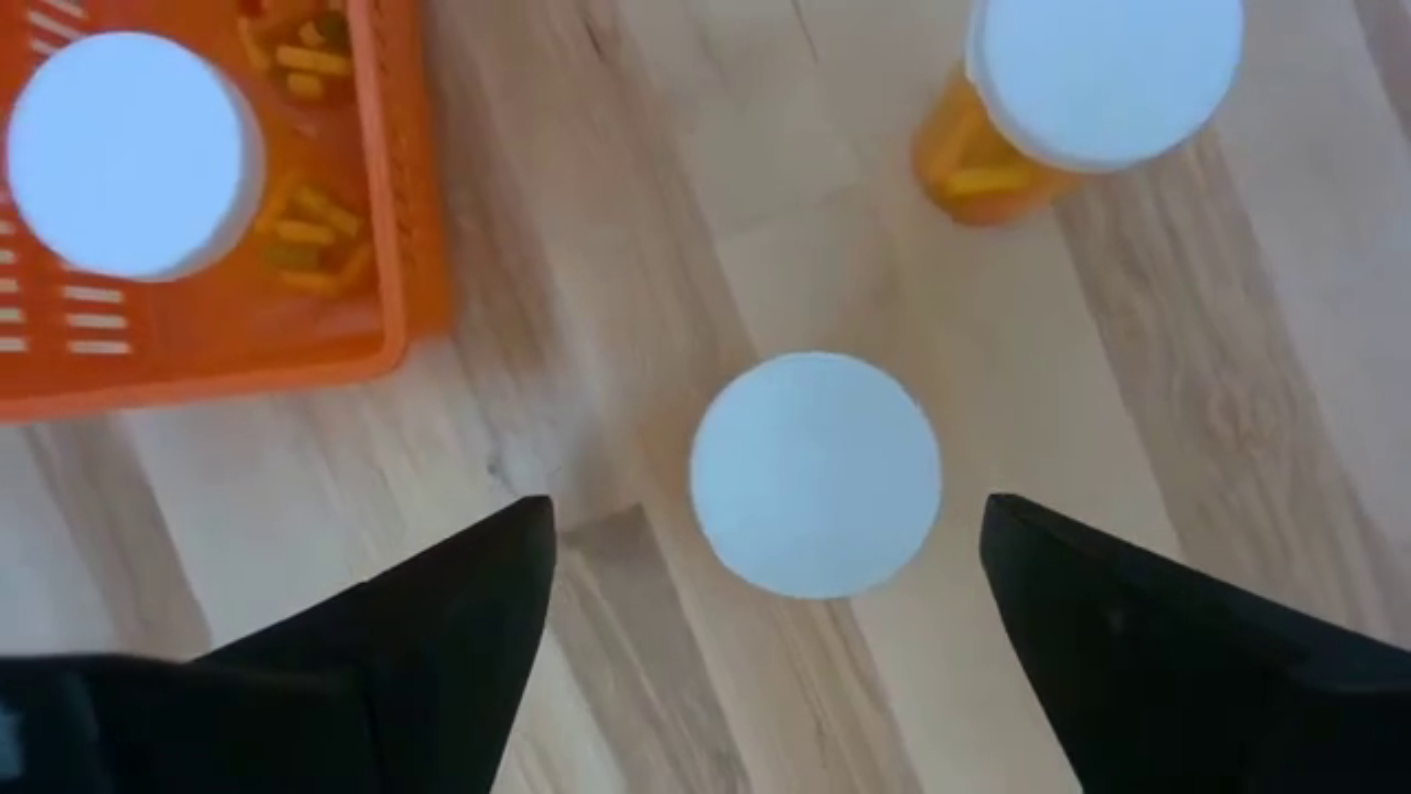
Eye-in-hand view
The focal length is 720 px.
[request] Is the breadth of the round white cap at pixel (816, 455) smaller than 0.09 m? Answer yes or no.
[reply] yes
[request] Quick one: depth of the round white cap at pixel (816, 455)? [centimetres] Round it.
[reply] roughly 13 cm
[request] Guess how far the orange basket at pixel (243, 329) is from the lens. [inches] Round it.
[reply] roughly 8 in
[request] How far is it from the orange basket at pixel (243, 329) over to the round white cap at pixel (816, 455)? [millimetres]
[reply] roughly 167 mm
